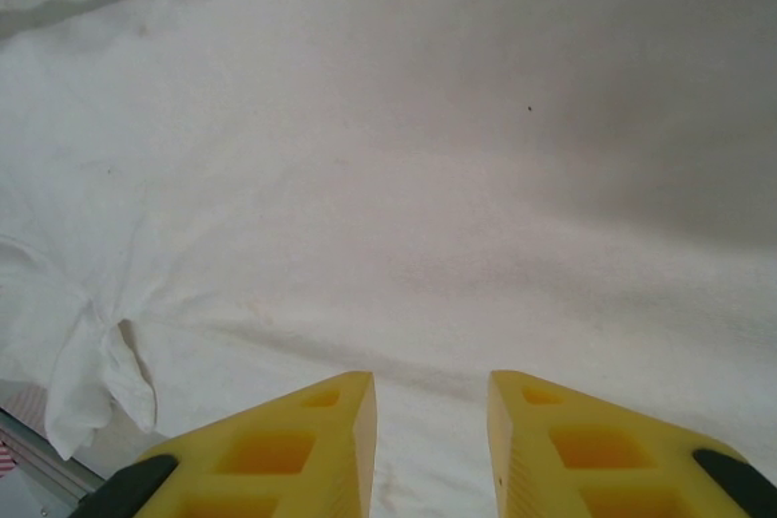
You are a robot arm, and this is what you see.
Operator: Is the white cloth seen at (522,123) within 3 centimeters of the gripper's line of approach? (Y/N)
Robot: N.
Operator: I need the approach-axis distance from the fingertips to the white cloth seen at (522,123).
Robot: 4.4 centimeters.
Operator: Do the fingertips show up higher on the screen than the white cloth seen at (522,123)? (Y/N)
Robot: N.
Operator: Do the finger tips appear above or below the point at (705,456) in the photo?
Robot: Above.
